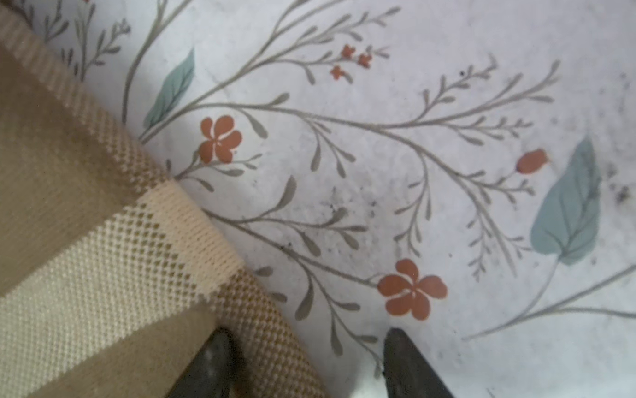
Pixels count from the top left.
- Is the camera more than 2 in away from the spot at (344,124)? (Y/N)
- Y.
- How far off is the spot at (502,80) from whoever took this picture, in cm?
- About 9 cm.
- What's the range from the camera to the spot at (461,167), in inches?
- About 4 in.
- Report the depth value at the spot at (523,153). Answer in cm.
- About 9 cm.
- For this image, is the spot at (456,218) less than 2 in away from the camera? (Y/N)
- N.
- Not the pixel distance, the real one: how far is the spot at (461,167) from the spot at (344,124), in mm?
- About 37 mm.
